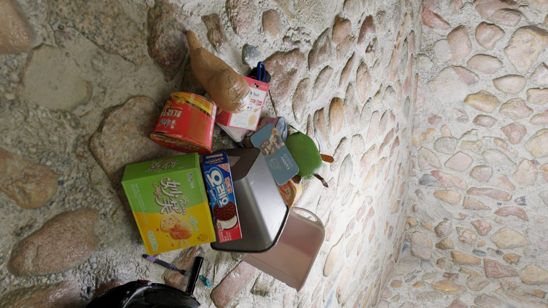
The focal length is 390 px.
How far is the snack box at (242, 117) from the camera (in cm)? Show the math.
Opposite edges: (250, 77), (234, 127)
True size ~ 13.0 cm
Size in pixels = sqrt((250 - 234)**2 + (127 - 77)**2) = 52 px
Depth = focal length * true size / size in pixels = 390 * 13.0 / 52 = 97.5 cm
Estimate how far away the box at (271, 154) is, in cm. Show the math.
Opposite edges: (253, 132), (290, 179)
True size ~ 16.9 cm
Size in pixels = sqrt((290 - 253)**2 + (179 - 132)**2) = 60 px
Depth = focal length * true size / size in pixels = 390 * 16.9 / 60 = 109.8 cm
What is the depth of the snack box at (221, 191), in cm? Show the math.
Opposite edges: (213, 153), (230, 241)
True size ~ 20.3 cm
Size in pixels = sqrt((230 - 213)**2 + (241 - 153)**2) = 90 px
Depth = focal length * true size / size in pixels = 390 * 20.3 / 90 = 88.0 cm
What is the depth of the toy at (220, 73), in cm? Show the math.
Opposite edges: (186, 36), (249, 99)
True size ~ 19.9 cm
Size in pixels = sqrt((249 - 186)**2 + (99 - 36)**2) = 89 px
Depth = focal length * true size / size in pixels = 390 * 19.9 / 89 = 87.2 cm
